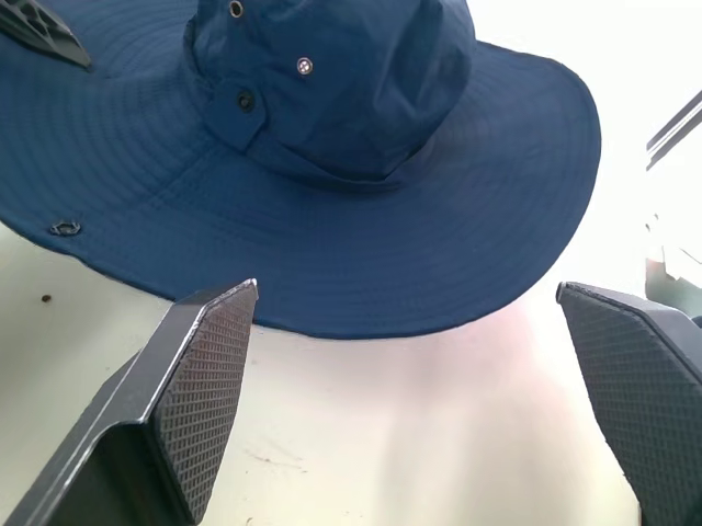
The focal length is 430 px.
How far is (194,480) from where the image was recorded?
6.6 cm

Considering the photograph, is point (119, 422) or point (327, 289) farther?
point (327, 289)

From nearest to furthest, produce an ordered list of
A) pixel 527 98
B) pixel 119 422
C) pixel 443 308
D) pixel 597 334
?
pixel 119 422
pixel 597 334
pixel 443 308
pixel 527 98

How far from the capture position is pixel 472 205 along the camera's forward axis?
0.187 metres

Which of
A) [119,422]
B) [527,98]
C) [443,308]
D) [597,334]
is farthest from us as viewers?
[527,98]

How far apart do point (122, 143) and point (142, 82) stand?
3.7cm

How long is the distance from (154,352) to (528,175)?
18.6 centimetres

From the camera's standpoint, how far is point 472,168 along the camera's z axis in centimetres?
20.1

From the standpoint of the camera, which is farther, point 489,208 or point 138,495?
point 489,208

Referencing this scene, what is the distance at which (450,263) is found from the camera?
0.563 feet

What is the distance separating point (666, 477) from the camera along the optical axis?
66mm

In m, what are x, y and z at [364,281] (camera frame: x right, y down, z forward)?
(0.007, 0.007, 0.166)

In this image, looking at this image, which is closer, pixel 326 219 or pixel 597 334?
pixel 597 334

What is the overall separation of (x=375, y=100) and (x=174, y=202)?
83mm

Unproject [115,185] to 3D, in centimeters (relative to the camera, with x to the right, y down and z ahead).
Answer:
(-8.4, -2.8, 15.7)

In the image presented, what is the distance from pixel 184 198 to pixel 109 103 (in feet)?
0.188

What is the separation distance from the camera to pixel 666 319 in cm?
7.0

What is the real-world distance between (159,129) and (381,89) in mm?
91

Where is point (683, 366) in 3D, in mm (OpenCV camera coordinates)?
(50, 15, 63)

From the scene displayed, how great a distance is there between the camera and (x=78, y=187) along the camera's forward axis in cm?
15.0

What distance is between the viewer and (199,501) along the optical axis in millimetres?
68

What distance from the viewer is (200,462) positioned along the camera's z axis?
0.223 ft

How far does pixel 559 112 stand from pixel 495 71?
0.043m
